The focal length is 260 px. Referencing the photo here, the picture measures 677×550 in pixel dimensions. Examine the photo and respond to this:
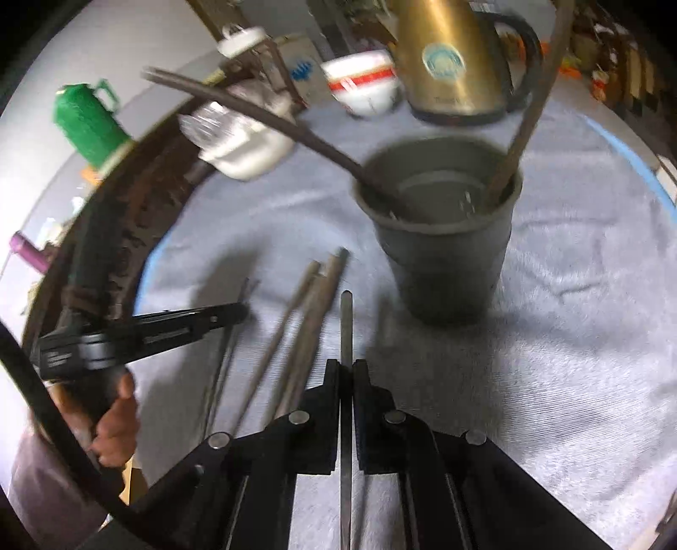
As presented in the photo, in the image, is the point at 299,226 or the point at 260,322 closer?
the point at 260,322

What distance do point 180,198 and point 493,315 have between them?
629mm

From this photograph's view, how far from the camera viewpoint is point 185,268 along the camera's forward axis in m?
0.341

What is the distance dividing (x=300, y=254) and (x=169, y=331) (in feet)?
0.510

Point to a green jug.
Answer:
(89, 122)

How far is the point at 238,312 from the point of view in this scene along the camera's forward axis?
8.80 inches

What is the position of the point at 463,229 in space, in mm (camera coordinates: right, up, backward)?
(45, 26, -87)

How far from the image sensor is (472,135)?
26.2 centimetres

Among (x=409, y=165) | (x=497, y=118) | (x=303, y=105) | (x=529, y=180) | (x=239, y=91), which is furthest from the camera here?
(x=303, y=105)

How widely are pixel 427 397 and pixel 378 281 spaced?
0.320 feet

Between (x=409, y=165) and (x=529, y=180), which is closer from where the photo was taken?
(x=409, y=165)

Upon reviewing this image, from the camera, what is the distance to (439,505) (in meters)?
0.045

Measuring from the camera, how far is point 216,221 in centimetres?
37.3

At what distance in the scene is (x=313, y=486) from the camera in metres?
0.146

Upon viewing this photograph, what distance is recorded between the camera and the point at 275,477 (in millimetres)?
55

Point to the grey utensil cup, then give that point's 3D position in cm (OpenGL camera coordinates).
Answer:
[444,254], at (4.2, 1.8, -10.1)

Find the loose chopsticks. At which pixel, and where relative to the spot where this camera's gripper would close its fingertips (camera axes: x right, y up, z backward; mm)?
(304,321), offset (-31, 18, -73)

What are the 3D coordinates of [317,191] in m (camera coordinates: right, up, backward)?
(-0.032, 0.131, -0.301)

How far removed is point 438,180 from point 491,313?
0.096 m

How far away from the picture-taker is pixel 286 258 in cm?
26.0
